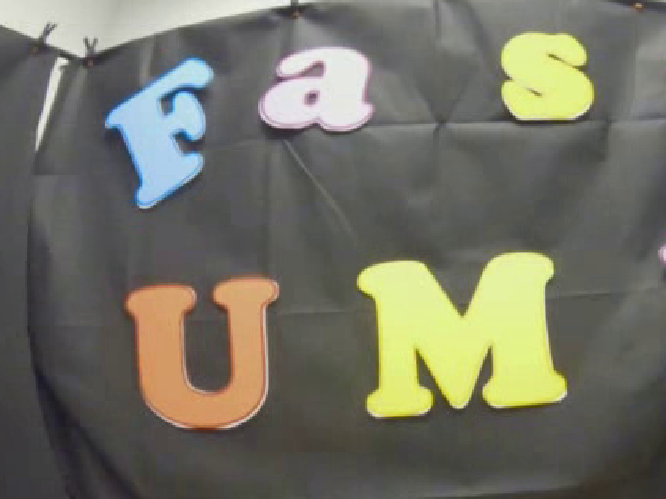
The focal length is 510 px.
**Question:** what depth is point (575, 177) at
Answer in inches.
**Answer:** 36.4

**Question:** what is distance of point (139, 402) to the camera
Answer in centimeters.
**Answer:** 92.4

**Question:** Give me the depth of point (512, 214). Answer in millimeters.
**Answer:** 923

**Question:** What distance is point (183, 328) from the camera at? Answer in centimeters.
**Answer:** 96.0

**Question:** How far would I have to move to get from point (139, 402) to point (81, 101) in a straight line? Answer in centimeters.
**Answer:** 91.3

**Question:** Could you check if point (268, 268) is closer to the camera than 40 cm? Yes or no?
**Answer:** No

